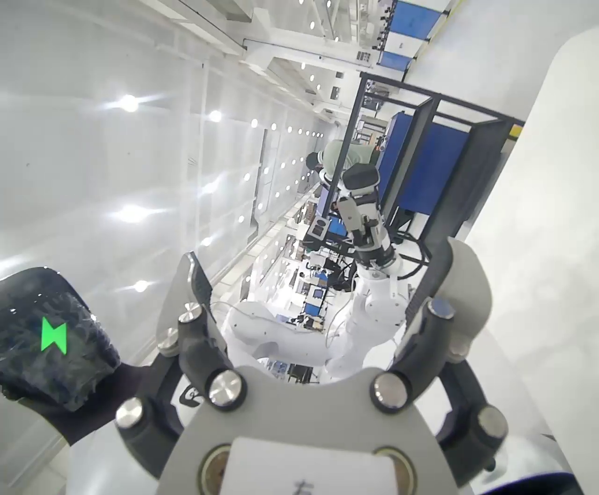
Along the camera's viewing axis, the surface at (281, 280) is 6.34 m out.
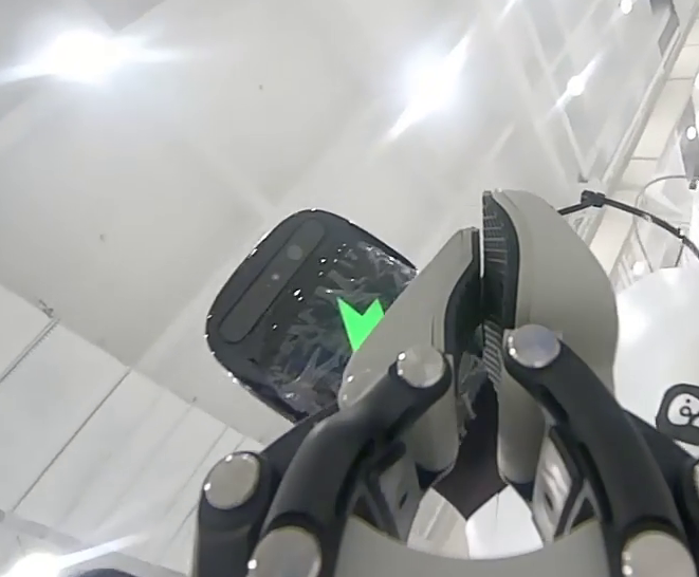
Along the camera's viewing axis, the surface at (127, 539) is 4.02 m out.
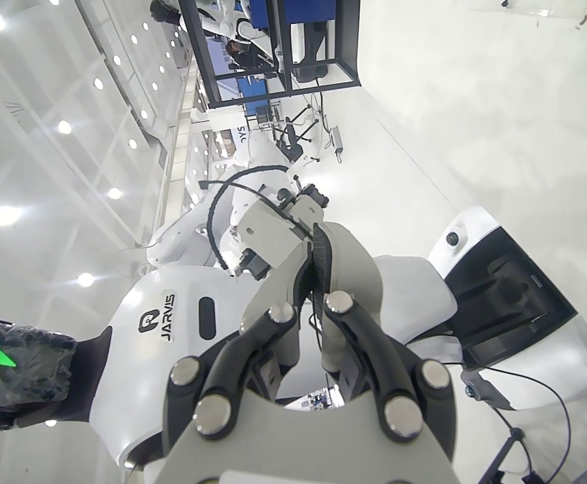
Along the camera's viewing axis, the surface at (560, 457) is 0.92 m out.
